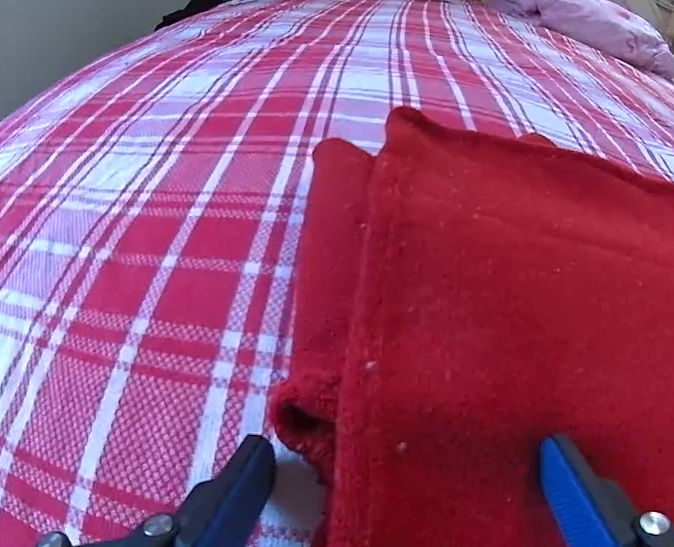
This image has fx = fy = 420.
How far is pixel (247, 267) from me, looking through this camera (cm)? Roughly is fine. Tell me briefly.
Approximately 18 cm.
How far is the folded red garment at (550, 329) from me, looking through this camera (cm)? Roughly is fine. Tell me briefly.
Approximately 13 cm.
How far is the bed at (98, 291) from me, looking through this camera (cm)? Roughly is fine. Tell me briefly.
Approximately 17 cm.
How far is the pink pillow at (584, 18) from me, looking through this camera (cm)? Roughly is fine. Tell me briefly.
Approximately 87 cm.
